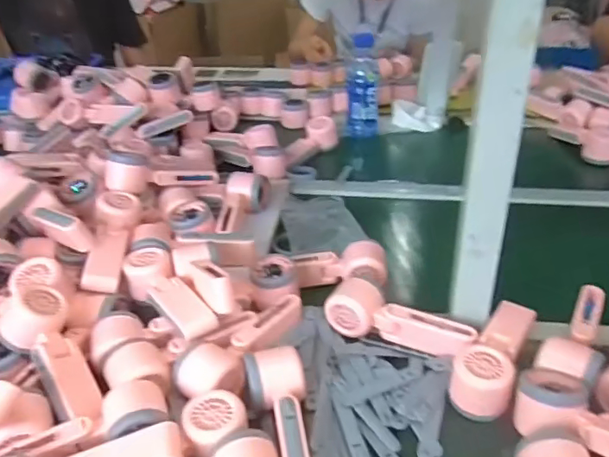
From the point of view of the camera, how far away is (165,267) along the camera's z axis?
2.131ft

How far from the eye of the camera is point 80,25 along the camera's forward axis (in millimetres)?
1675

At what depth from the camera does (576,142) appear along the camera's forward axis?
105.3 cm

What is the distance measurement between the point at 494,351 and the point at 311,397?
0.624ft

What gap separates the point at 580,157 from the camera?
1.057 meters

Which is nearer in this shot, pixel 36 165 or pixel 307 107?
pixel 36 165

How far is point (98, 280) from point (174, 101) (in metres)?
0.556

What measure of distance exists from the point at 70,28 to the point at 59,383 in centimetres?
145.0

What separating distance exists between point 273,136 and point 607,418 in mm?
751

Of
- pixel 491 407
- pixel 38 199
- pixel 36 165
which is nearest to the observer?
pixel 491 407

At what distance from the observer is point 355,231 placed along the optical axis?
78.5cm

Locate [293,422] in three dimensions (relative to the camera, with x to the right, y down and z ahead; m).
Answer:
(-0.010, 0.176, 0.489)

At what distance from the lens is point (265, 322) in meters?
0.605

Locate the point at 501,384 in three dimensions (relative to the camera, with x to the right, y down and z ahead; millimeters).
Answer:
(188, 149, 517)

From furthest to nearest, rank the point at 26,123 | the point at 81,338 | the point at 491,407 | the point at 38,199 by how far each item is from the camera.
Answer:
the point at 26,123 → the point at 38,199 → the point at 81,338 → the point at 491,407

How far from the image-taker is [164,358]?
0.574 m

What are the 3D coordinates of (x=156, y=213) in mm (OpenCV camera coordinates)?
(-213, -21, 780)

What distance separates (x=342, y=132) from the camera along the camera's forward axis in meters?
1.148

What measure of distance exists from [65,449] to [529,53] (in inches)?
20.89

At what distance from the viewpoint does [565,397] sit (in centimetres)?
49.3

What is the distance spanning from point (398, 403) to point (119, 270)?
0.353 metres

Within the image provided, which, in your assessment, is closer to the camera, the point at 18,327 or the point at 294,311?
the point at 18,327
